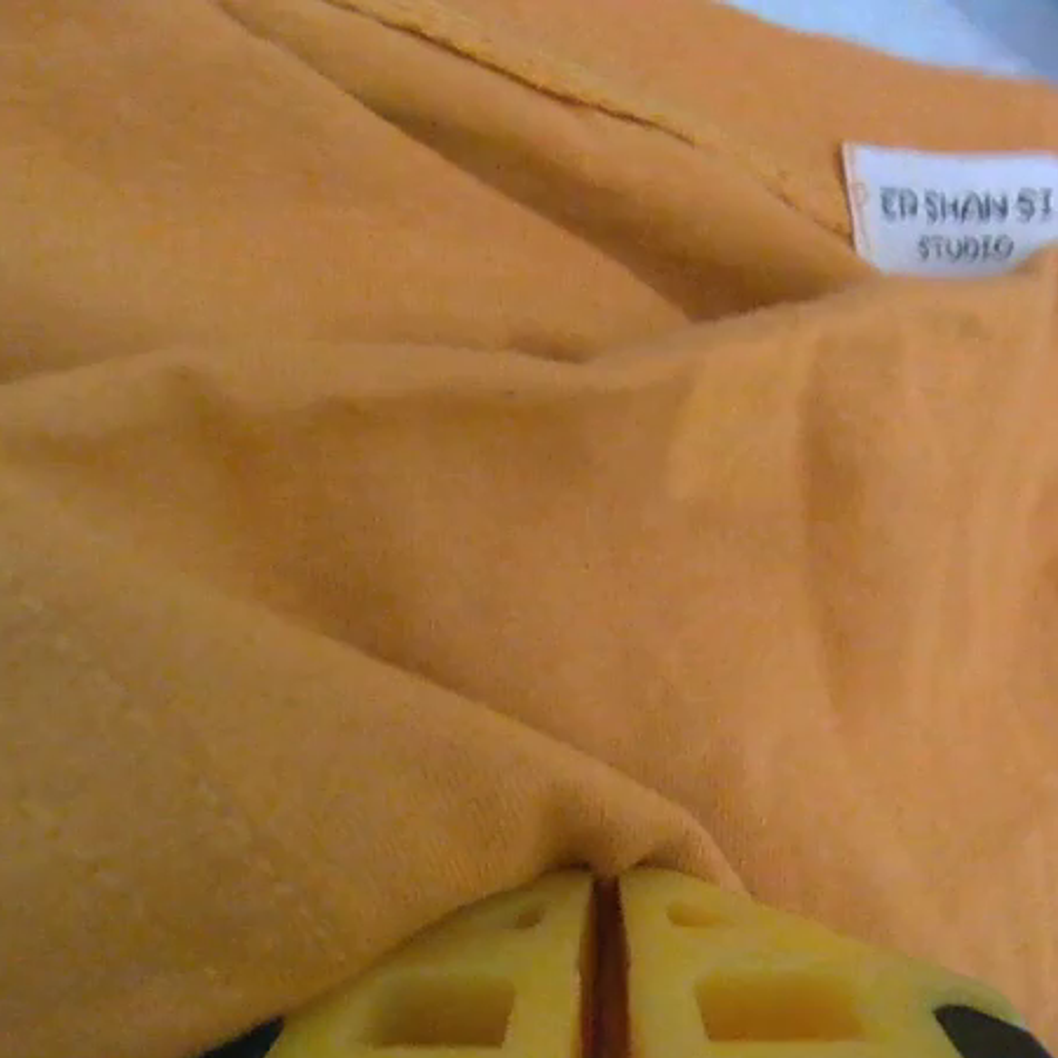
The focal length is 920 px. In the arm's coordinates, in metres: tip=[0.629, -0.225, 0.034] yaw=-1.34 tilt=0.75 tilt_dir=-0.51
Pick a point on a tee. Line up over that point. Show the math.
Tee: at (561, 540)
Spot straight below the gripper: (558, 893)
Error right in the image ~ -0.001 m
Error up in the image ~ 0.038 m
Image right, in the arm's axes = (cos(yaw), sin(yaw)) = (cos(-1.34), sin(-1.34)) = (0.229, -0.973)
Image up, in the arm's axes = (-sin(yaw), cos(yaw)) = (0.973, 0.229)
Move = error right * image right + error up * image up = -0.001 * (0.229, -0.973) + 0.038 * (0.973, 0.229) = (0.037, 0.010) m
Goal = tip + move = (0.629, -0.225) + (0.037, 0.010) = (0.666, -0.215) m
Length of the move = sqrt(0.037**2 + 0.010**2) = 0.038 m
Lined up to begin with (within 0.02 m)? 0.038 >= 0.02, so no
